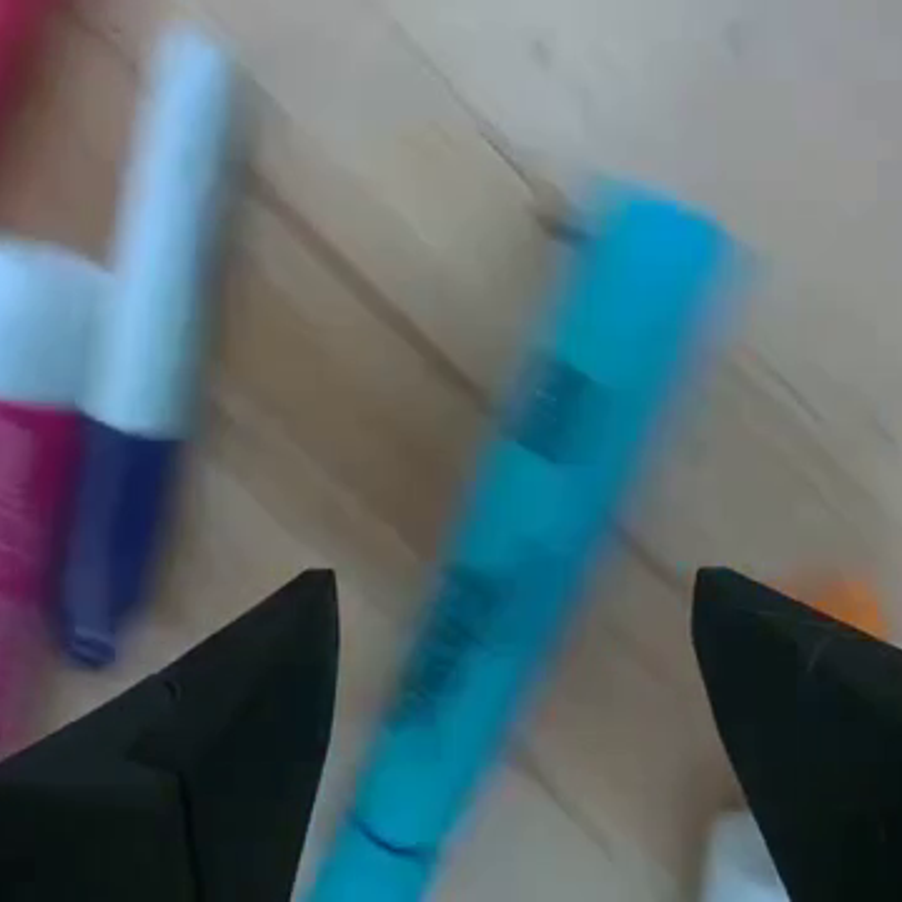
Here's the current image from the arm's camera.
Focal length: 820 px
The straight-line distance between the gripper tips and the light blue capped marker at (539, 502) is 1.4 cm.
